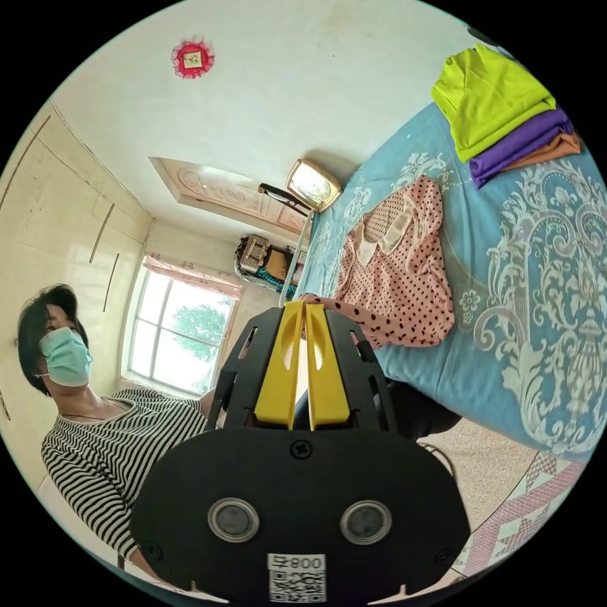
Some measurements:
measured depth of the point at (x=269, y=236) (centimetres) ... 308.4
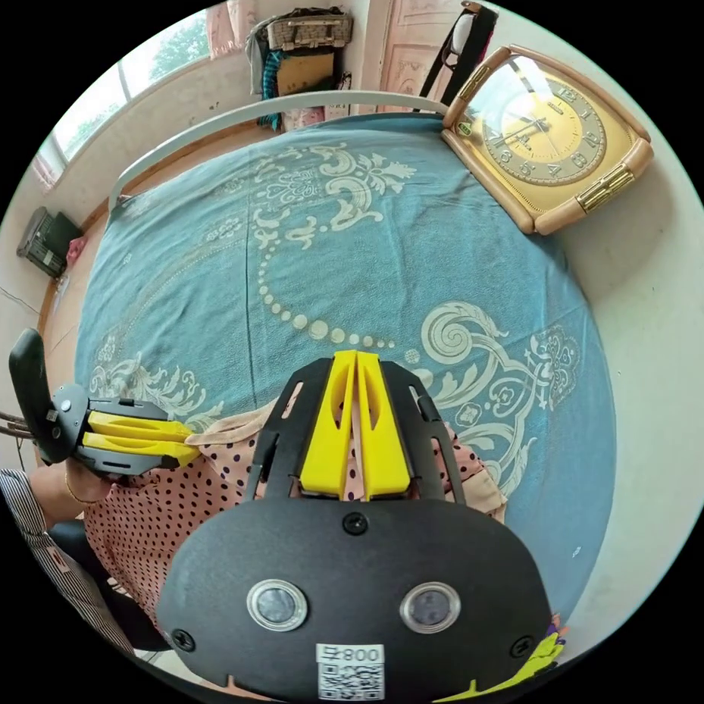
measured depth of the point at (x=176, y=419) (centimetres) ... 23.3
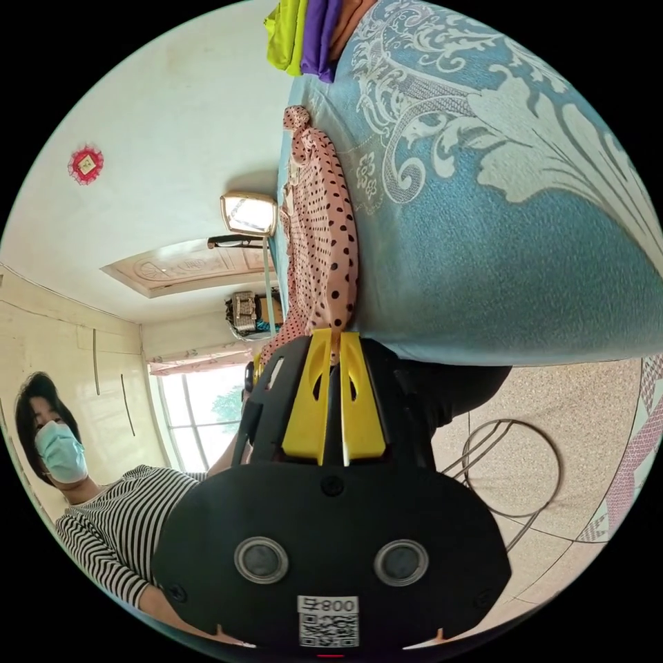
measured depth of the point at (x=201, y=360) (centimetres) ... 356.3
